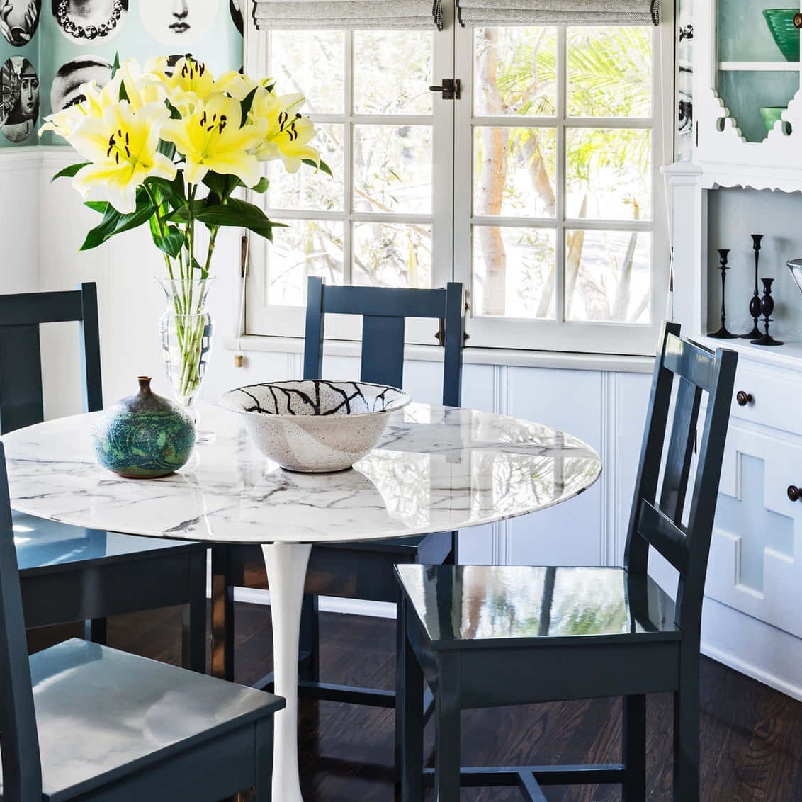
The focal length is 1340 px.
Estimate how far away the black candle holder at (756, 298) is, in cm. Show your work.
Endpoints: (761, 235), (750, 340)
Actual size ~ 25.8 cm
Size in the image = sqrt((761 - 750)**2 + (340 - 235)**2) = 106 px
Depth = focal length * actual size / size in the image = 1340 * 25.8 / 106 = 326.2 cm
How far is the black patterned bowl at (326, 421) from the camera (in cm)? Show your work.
Endpoints: (221, 402), (409, 402)
Actual size ~ 29.0 cm
Size in the image = 409 - 221 = 188 px
Depth = focal length * actual size / size in the image = 1340 * 29.0 / 188 = 206.7 cm
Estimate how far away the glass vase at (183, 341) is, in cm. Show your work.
Endpoints: (195, 280), (195, 423)
Actual size ~ 23.5 cm
Size in the image = 423 - 280 = 143 px
Depth = focal length * actual size / size in the image = 1340 * 23.5 / 143 = 220.2 cm
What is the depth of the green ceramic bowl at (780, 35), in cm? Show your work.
Endpoints: (780, 8), (788, 61)
Actual size ~ 12.5 cm
Size in the image = sqrt((788 - 780)**2 + (61 - 8)**2) = 54 px
Depth = focal length * actual size / size in the image = 1340 * 12.5 / 54 = 310.2 cm
